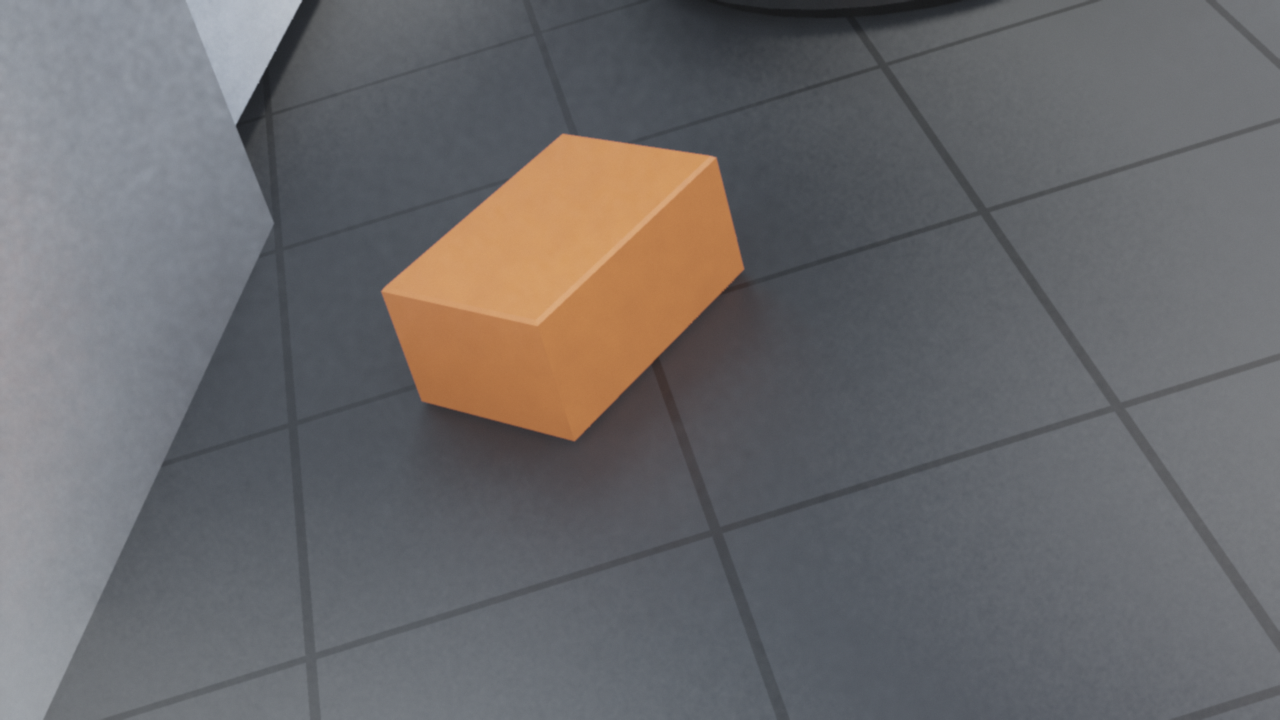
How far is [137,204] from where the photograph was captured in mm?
334

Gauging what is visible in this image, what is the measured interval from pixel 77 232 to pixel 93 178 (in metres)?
0.011

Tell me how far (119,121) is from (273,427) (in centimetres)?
5.5

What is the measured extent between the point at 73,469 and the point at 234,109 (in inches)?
4.94

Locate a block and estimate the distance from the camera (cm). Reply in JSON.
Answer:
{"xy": [566, 283], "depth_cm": 30.3}

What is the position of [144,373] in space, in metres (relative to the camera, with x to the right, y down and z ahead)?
(-0.078, 0.002, 0.328)

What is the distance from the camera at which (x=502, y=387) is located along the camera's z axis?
1.019 ft

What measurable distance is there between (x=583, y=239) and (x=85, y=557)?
0.087 metres

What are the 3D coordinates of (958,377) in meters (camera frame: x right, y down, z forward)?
(0.046, 0.003, 0.299)

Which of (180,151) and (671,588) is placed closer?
(671,588)

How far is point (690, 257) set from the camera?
0.323m

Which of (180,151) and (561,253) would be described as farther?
(180,151)

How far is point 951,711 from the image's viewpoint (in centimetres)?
24.7

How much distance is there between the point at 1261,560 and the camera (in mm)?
255

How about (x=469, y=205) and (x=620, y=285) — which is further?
(x=469, y=205)

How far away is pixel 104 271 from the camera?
32.0 centimetres

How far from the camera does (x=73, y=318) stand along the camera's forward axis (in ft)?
1.012

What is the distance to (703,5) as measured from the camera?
1.379 feet
